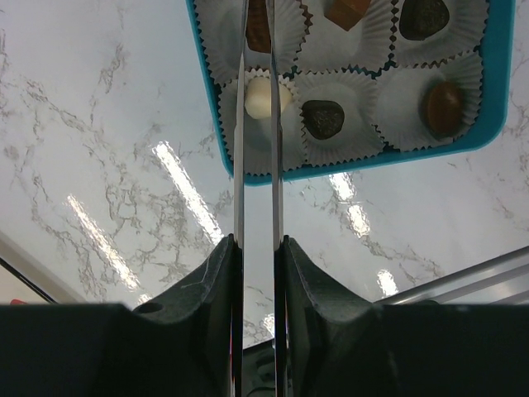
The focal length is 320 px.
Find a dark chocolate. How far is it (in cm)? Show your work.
Position in the image: (324, 116)
Endpoints: (323, 101), (323, 139)
Size in pixels = 139 − 101 = 38 px
Actual size ≈ 2.9 cm
Depth = focal length × actual size ÷ size in pixels = 320 × 2.9 ÷ 38 = 24.4 cm
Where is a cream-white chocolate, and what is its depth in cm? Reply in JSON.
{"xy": [258, 102], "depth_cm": 23.0}
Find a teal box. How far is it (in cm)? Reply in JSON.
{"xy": [497, 45], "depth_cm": 19.8}
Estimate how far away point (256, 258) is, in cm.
30.8
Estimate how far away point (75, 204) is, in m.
0.30
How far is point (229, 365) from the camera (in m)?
0.11
